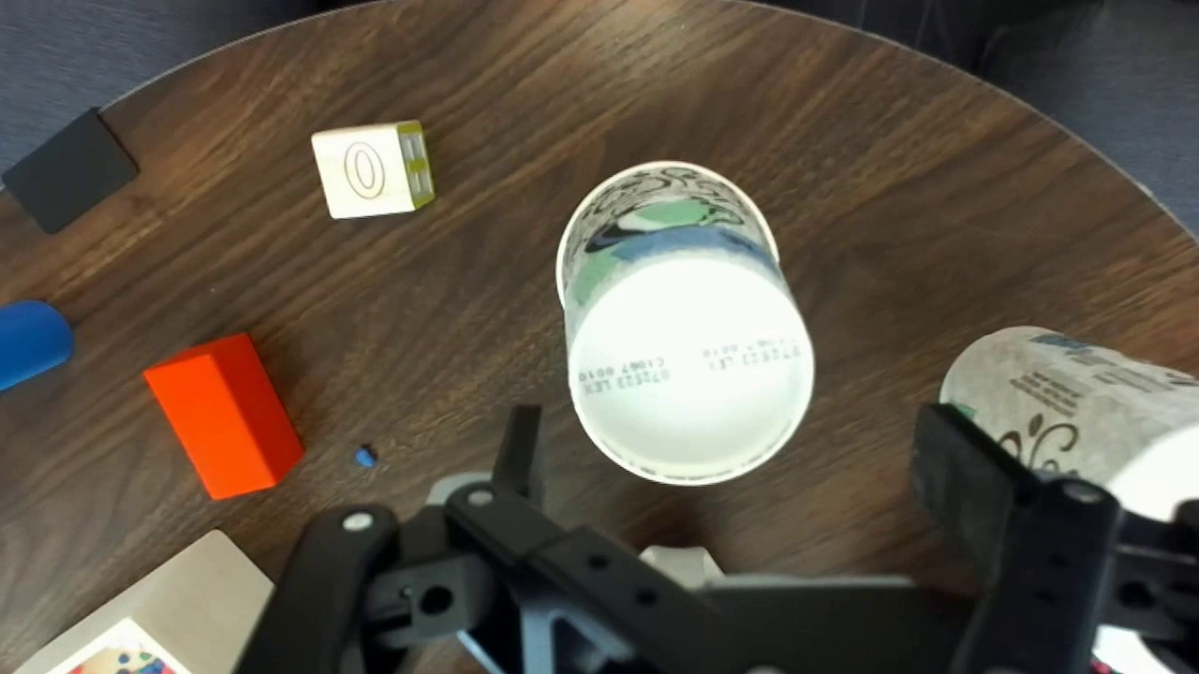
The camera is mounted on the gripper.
Before the grasp: does the small block @ (372, 168) fit within a 2 cm grip aperture? Format: JSON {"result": false}
What is the true length of the red block @ (224, 417), not its size in pixels (cm)? Roughly is fine. Format: JSON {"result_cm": 6}
What's the camera depth reading for the small block @ (372, 168) (cm)? Roughly is fine. Format: JSON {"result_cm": 24}
